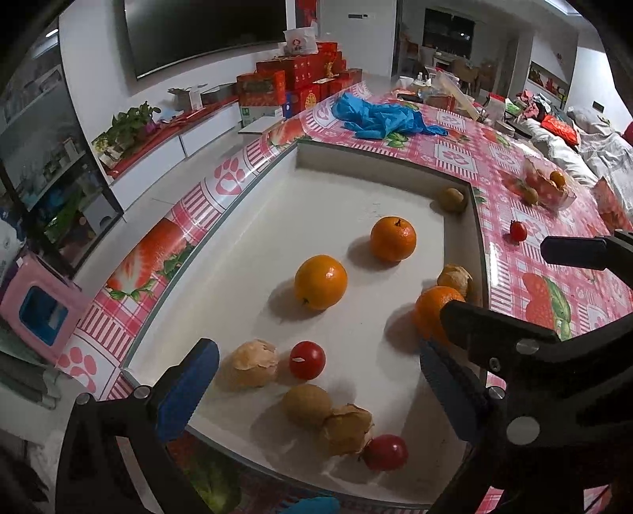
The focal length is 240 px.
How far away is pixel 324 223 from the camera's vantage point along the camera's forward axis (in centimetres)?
22.3

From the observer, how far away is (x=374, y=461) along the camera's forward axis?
0.326 feet

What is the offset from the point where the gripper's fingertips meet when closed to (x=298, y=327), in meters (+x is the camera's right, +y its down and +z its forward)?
(-0.014, 0.005, 0.034)

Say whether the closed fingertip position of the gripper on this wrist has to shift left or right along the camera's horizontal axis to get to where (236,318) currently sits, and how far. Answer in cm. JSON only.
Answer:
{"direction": "left", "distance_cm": 6.0}

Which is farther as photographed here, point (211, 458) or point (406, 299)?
point (406, 299)

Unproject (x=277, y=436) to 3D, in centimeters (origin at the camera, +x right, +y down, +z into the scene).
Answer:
(-2.5, 10.0, 12.2)

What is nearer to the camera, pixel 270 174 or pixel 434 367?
pixel 434 367

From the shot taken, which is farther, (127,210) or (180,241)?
(127,210)

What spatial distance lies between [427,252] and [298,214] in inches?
4.95

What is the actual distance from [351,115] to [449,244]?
313 mm

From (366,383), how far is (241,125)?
207.9 cm

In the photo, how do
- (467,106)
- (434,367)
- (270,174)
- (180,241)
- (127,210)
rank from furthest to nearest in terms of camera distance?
1. (127,210)
2. (467,106)
3. (270,174)
4. (180,241)
5. (434,367)

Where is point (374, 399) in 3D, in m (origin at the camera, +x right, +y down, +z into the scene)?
(0.035, 0.081, 0.135)

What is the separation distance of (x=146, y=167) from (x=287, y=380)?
1.484 metres

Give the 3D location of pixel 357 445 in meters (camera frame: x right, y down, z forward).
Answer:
(0.020, 0.090, 0.102)

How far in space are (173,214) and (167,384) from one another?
0.170 metres

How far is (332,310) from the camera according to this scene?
0.172m

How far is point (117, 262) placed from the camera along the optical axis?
0.875 meters

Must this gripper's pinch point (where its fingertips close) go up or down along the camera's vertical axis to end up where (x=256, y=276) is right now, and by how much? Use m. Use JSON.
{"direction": "up", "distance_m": 0.030}

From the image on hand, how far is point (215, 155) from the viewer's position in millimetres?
1369

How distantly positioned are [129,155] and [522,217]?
1663 millimetres

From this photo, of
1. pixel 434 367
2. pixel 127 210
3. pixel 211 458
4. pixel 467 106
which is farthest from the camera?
pixel 127 210

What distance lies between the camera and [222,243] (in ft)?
0.630

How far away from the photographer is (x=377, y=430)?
123 millimetres

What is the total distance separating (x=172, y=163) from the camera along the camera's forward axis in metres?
1.228

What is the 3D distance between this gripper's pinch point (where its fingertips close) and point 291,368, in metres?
0.030
